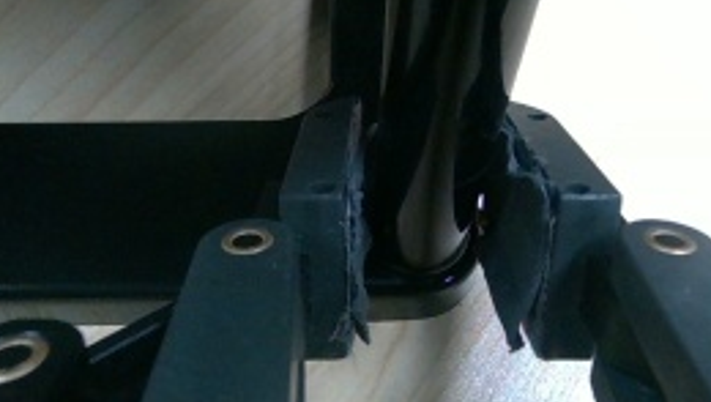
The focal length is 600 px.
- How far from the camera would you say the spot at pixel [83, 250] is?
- The distance between the lens and the spot at pixel [83, 250] is 105 mm.
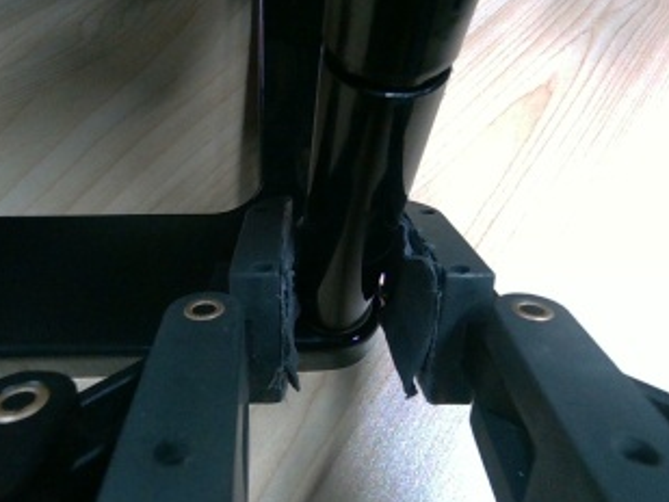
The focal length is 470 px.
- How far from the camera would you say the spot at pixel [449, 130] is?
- The distance between the lens and the spot at pixel [449, 130] is 166 mm.
